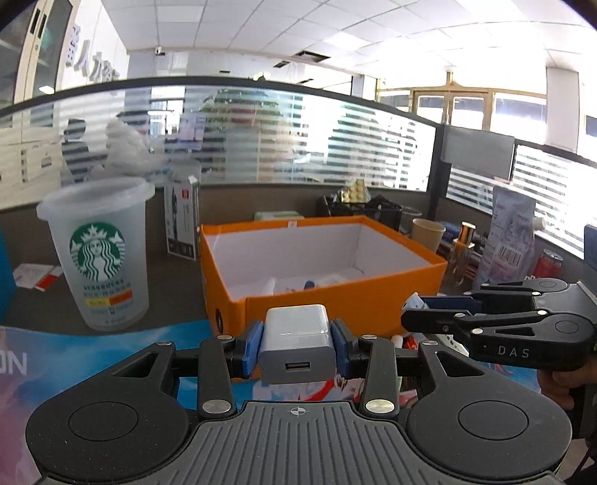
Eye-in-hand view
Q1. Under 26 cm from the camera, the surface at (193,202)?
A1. nope

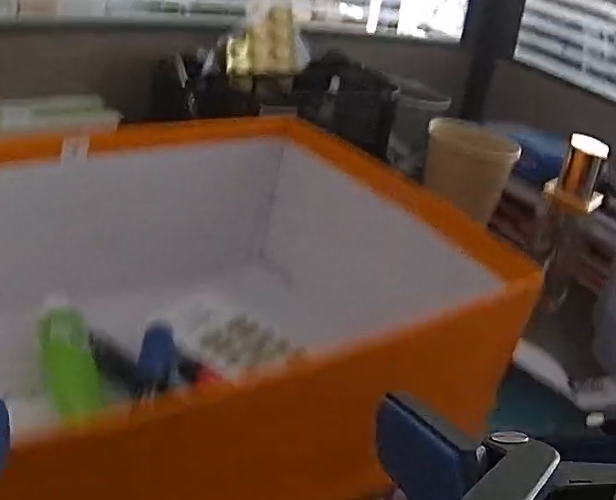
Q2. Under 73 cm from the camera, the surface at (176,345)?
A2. yep

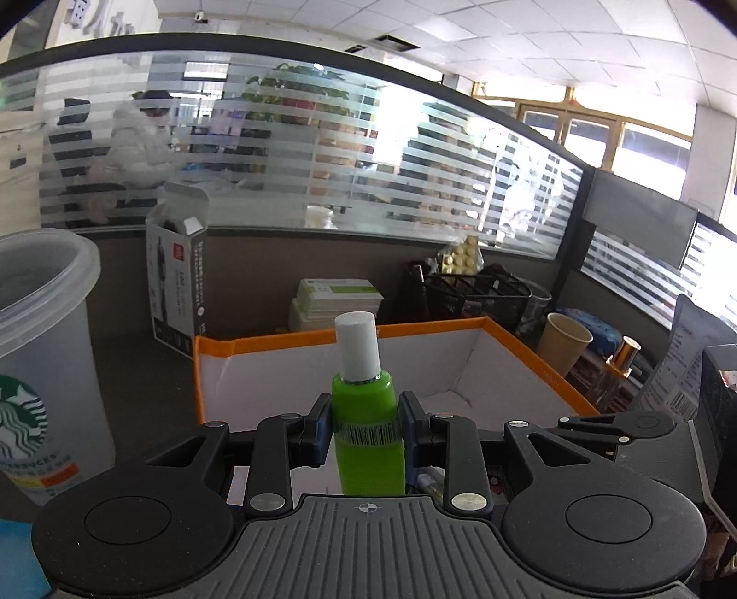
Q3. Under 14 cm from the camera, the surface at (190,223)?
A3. nope

